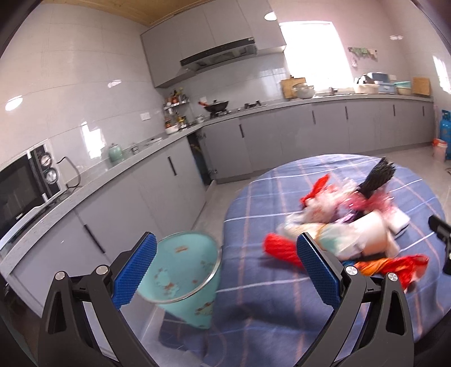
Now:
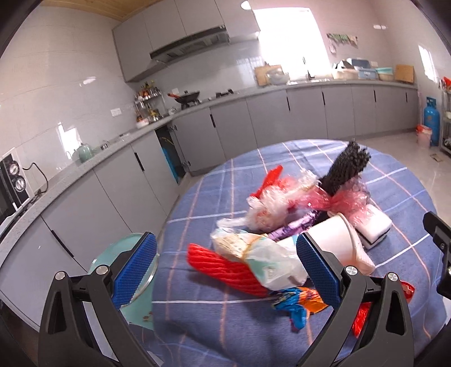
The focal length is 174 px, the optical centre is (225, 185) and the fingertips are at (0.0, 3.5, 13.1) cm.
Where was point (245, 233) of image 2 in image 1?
[312, 223]
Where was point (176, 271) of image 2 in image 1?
[246, 260]
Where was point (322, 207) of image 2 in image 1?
[360, 207]
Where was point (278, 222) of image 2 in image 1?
[329, 219]
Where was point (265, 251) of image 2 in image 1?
[337, 230]
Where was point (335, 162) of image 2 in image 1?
[370, 173]
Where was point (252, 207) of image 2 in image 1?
[310, 206]
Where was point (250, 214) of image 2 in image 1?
[307, 212]
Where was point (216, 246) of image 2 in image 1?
[289, 234]
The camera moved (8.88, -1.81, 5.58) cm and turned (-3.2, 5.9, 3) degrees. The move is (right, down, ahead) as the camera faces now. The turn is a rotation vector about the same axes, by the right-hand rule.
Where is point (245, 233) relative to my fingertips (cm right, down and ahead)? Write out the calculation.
Match in image 1: (312, 223)
Lens distortion: too large to triangulate
Depth by eye ≈ 20.5 cm
Right of the camera = (x - centre x) * depth / focal length = (245 - 225) * 20.5 / 174 = 2.4 cm
Down from the camera = (y - centre y) * depth / focal length = (233 - 185) * 20.5 / 174 = 5.7 cm
Offset = (right, down, depth) - fingertips = (2.4, 5.7, 20.5) - (0.0, 3.5, 13.1) = (2.4, 2.2, 7.4) cm
Between the fingers? no
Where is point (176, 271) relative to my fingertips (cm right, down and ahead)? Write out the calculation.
Match in image 1: (246, 260)
Lens distortion: too large to triangulate
Depth by eye ≈ 23.7 cm
Right of the camera ≈ -7.6 cm
Down from the camera ≈ 13.1 cm
Offset = (right, down, depth) - fingertips = (-7.6, 13.1, 23.7) - (0.0, 3.5, 13.1) = (-7.6, 9.6, 10.6) cm
Between the fingers? no
